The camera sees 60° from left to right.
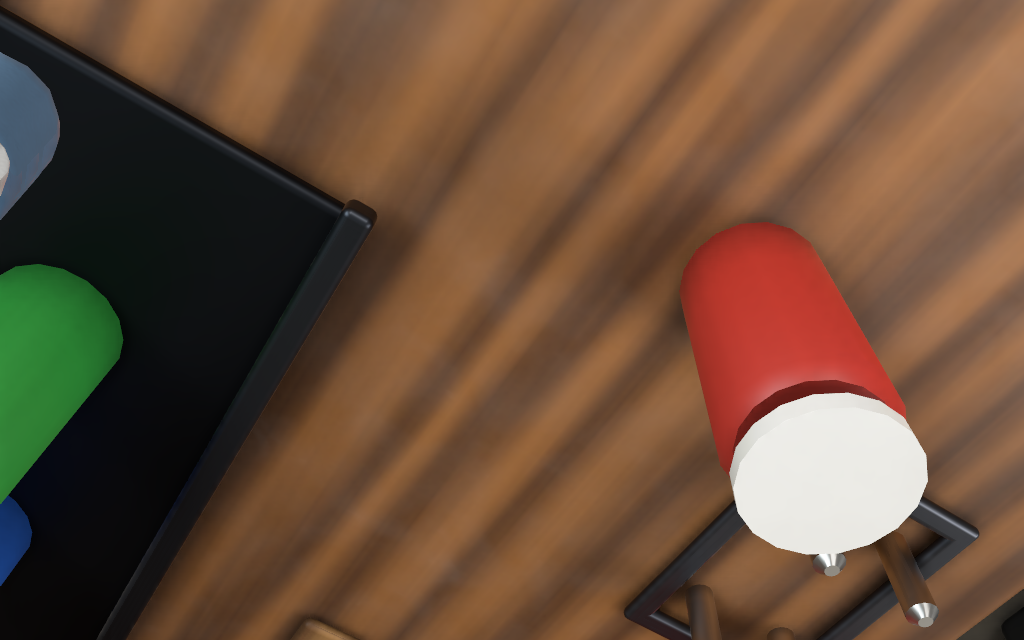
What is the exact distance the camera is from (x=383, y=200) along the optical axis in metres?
0.40

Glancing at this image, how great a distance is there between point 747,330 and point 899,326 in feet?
0.43

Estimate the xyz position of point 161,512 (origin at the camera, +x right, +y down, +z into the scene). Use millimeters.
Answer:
(-190, 105, 485)

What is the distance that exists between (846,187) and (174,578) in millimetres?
426

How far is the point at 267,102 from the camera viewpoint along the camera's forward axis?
38.2 centimetres

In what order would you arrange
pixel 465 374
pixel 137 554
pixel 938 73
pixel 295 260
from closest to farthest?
pixel 938 73, pixel 295 260, pixel 465 374, pixel 137 554

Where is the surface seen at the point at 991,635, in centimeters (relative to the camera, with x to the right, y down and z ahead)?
(88.7, 58.4, 165.3)

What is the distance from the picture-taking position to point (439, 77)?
1.225ft

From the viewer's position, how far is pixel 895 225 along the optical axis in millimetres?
396

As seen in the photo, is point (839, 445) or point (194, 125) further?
point (194, 125)

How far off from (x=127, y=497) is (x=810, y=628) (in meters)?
0.39

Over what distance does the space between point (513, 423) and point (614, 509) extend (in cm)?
7.8

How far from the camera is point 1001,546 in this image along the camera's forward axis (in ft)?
1.59

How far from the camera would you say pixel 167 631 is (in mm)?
550

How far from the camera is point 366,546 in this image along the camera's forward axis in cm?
50.6

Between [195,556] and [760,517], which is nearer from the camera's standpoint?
[760,517]

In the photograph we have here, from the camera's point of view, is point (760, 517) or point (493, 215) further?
point (493, 215)

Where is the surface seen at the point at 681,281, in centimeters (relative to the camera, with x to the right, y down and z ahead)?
(7.9, -1.8, 41.4)

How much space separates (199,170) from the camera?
1.267 feet

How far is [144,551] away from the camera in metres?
0.50

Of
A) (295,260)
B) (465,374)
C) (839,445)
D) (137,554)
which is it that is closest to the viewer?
(839,445)

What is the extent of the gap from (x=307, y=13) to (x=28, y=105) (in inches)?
10.79

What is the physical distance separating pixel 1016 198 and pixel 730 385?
0.576ft
